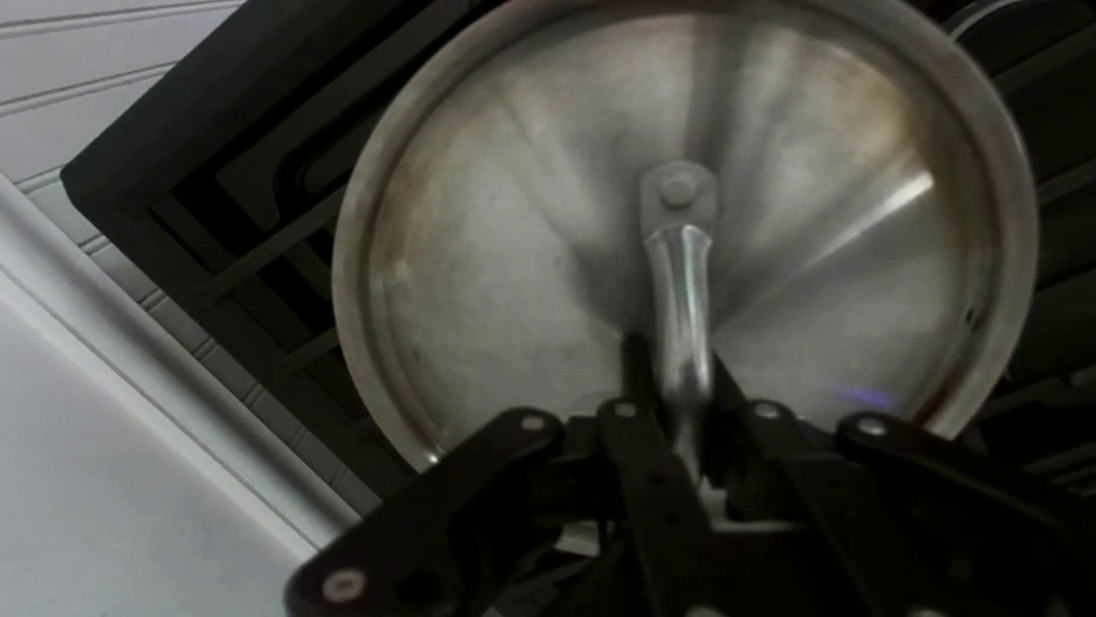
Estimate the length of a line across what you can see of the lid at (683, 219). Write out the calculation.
Real span ≈ 17.3 cm
Edge pixels: (336, 241), (1033, 197)
Span in pixels = √((1033 − 336)² + (241 − 197)²) = 698 px
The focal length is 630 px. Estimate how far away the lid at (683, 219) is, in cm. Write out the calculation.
Depth = focal length × real span ÷ span in pixels = 630 × 17.3 ÷ 698 = 15.6 cm
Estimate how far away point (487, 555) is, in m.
0.109
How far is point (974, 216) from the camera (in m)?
0.160
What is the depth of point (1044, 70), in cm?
22.6
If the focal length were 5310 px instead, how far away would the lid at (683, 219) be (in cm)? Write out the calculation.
Depth = focal length × real span ÷ span in pixels = 5310 × 17.3 ÷ 698 = 131.6 cm
